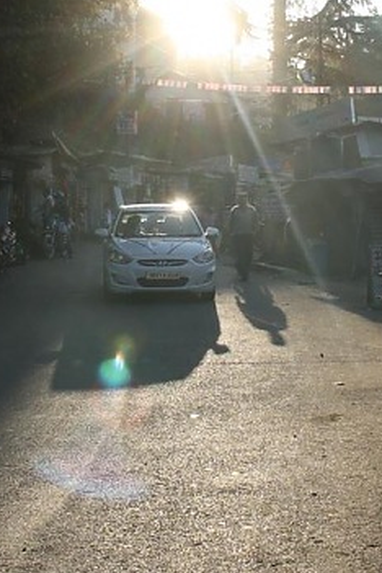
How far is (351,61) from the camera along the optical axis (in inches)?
1456

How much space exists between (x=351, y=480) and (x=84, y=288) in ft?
48.8

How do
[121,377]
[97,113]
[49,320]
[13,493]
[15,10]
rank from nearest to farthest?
[13,493], [121,377], [49,320], [15,10], [97,113]

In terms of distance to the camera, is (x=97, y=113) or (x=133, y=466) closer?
(x=133, y=466)

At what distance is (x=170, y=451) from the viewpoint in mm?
7669

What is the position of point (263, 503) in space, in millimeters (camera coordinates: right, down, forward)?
(422, 1263, 6381)

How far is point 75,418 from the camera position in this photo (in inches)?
347

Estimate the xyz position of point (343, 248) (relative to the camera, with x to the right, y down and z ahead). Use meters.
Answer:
(3.80, -0.95, 26.59)

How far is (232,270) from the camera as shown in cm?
2732

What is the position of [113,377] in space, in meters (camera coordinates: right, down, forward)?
(-0.78, 0.91, 10.75)

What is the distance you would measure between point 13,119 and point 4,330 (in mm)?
8672

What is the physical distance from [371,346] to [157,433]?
17.4 ft

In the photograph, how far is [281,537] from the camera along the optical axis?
5.74m

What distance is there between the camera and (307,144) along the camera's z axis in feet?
121

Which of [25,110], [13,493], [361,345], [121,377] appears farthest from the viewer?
[25,110]

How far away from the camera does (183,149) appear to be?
59.0 metres

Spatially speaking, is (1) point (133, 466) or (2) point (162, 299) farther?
(2) point (162, 299)

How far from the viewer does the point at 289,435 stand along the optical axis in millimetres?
8173

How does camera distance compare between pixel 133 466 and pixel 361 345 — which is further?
pixel 361 345

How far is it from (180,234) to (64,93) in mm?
7115

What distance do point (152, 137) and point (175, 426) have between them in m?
50.1

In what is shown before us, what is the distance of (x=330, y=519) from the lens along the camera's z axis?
6.04m

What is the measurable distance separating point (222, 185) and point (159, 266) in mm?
38396
